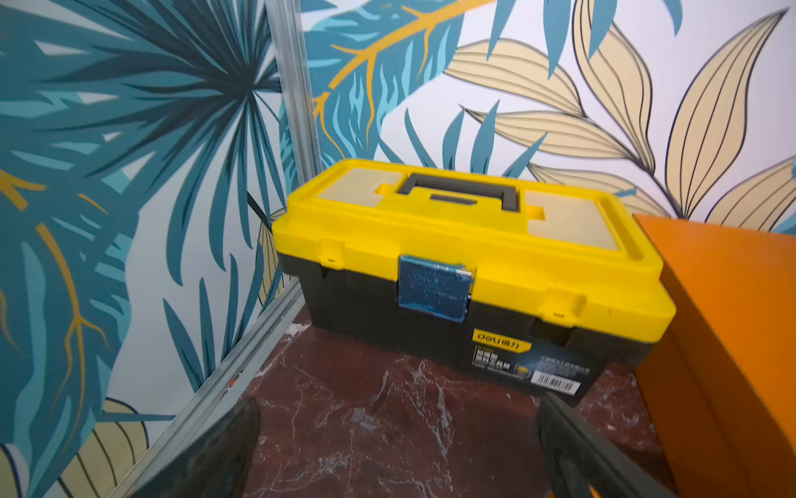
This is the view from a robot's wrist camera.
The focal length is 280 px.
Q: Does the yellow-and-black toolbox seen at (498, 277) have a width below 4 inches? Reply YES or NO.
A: NO
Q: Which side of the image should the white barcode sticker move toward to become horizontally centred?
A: left
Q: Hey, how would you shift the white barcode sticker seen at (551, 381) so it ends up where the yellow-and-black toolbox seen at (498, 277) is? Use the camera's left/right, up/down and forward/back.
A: 2.9 inches left, then 4.1 inches up, then 2.1 inches back
